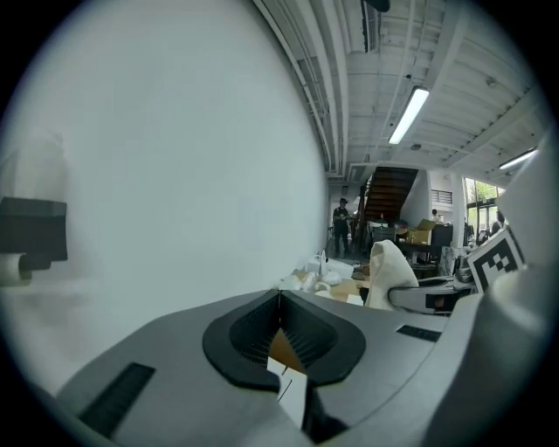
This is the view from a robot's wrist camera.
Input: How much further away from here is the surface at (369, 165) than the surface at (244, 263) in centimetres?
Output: 223.8 cm
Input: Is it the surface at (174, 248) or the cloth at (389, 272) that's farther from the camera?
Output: the surface at (174, 248)
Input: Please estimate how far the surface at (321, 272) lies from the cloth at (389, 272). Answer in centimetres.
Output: 120.4 cm
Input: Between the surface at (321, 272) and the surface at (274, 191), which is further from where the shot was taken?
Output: the surface at (321, 272)
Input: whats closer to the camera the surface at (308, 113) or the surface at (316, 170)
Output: the surface at (308, 113)
